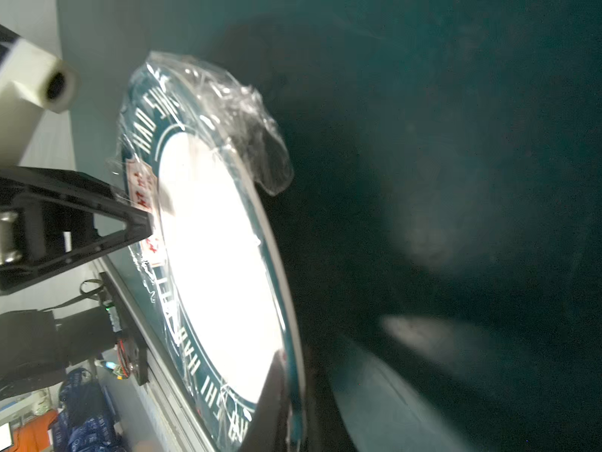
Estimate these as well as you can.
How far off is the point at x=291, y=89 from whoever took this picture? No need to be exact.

10 centimetres

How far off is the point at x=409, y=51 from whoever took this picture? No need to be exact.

8 centimetres

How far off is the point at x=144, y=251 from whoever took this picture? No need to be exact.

19 centimetres

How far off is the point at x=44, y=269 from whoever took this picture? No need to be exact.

14 centimetres

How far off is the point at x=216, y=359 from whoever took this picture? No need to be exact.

17 centimetres

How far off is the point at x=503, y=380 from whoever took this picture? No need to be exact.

8 centimetres

